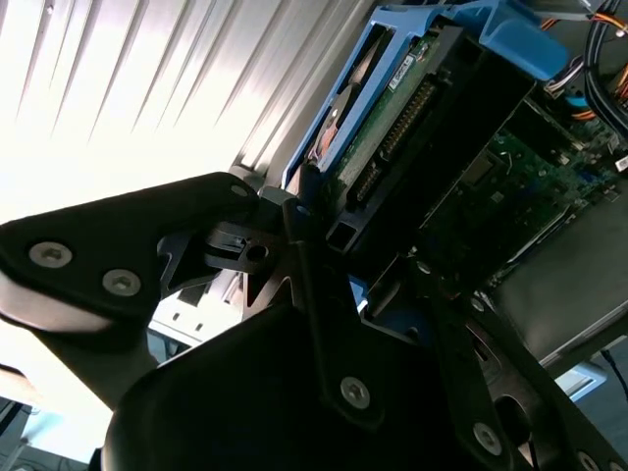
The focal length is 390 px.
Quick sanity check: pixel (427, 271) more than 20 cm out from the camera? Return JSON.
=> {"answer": false}
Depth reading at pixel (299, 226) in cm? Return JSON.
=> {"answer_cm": 11.1}
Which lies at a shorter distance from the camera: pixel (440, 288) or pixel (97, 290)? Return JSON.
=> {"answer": "pixel (97, 290)"}
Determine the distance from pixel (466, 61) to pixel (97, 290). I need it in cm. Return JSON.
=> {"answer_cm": 10.2}
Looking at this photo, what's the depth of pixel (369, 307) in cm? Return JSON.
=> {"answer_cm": 12.7}
